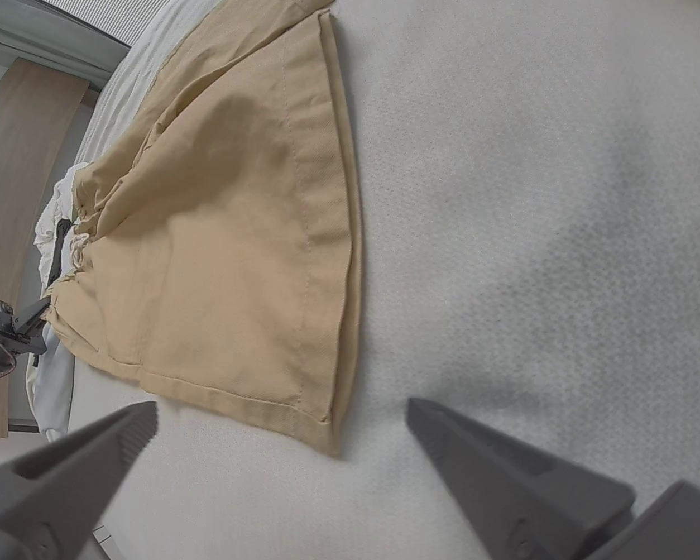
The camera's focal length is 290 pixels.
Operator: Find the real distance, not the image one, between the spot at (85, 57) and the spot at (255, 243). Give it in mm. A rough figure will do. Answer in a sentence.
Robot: The straight-line distance between the spot at (85, 57) and the spot at (255, 243) is 1496 mm.
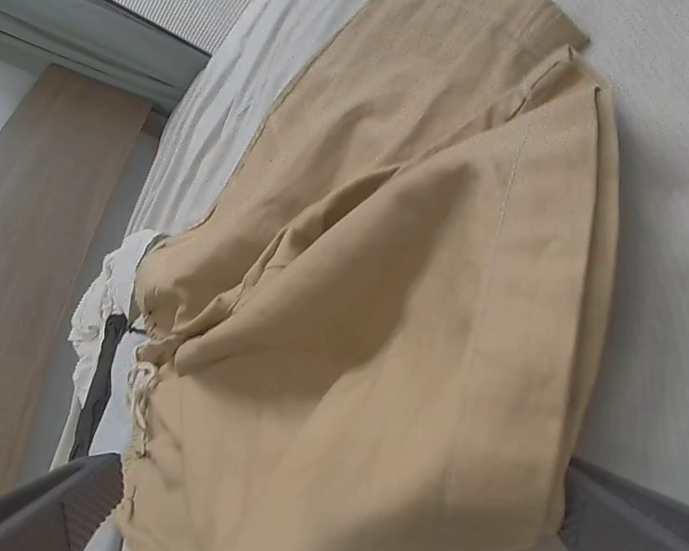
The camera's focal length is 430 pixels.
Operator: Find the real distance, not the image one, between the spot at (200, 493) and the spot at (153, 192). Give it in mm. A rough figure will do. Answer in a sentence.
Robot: The straight-line distance between the spot at (200, 493) and the spot at (153, 192) is 893 mm.
